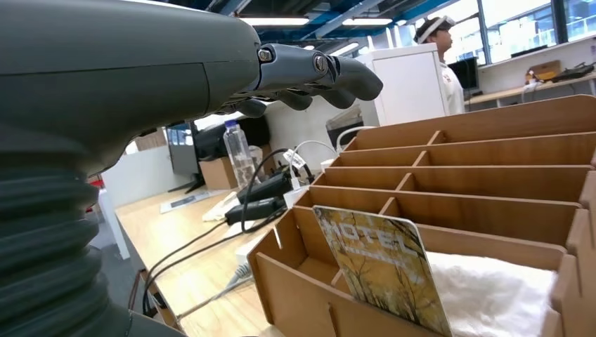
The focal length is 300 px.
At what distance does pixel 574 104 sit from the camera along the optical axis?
0.180 m

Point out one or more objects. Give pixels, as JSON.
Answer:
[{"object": "hotel key card", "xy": [384, 267]}]

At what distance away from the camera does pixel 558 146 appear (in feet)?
0.568

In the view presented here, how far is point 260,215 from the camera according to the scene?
660mm

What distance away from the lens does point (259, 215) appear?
66.1cm
